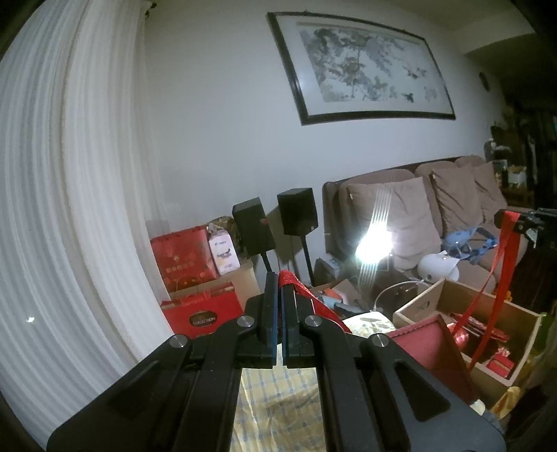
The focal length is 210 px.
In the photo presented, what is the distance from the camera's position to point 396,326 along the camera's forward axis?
444 millimetres

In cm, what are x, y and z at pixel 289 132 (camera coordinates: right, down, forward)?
(7.2, -53.9, 119.1)

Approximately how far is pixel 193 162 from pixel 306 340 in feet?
4.00

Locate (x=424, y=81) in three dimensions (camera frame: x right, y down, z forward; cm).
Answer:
(134.2, -129.3, 128.2)

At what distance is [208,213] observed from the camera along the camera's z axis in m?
1.19

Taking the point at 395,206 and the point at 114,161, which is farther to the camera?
the point at 395,206

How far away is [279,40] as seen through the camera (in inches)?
41.73

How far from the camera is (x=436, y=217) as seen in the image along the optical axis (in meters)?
1.13

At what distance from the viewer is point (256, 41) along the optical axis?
1.04 meters

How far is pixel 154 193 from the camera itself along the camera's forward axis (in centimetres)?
102.8

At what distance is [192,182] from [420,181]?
1.40 m

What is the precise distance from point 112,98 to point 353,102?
4.526 ft

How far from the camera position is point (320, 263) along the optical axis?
127.6cm

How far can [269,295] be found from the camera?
0.10 metres

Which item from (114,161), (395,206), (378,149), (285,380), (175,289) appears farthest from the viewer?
(378,149)

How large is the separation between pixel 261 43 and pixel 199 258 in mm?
1372

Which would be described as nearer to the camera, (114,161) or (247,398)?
(247,398)

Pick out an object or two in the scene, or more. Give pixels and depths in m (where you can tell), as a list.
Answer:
- yellow checked cloth (279, 400): 0.332 m
- red gift bag (430, 342)
- cardboard box (485, 372)
